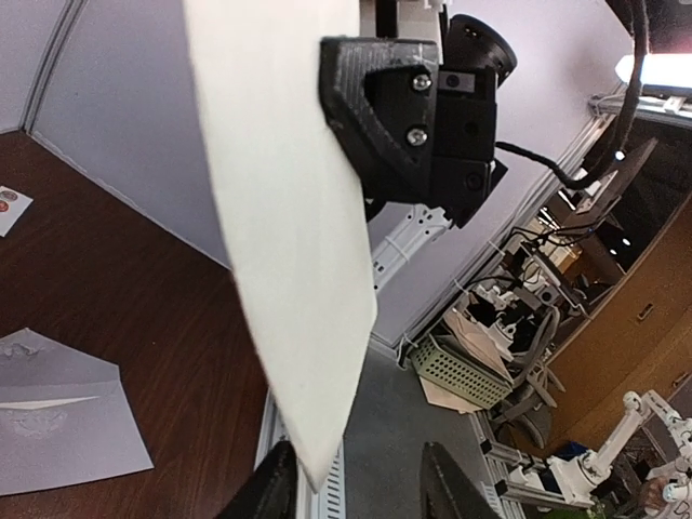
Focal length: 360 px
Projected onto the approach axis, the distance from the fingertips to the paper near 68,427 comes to 0.10 m.
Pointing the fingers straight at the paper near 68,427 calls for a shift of 0.28 m to the left and 0.16 m down.
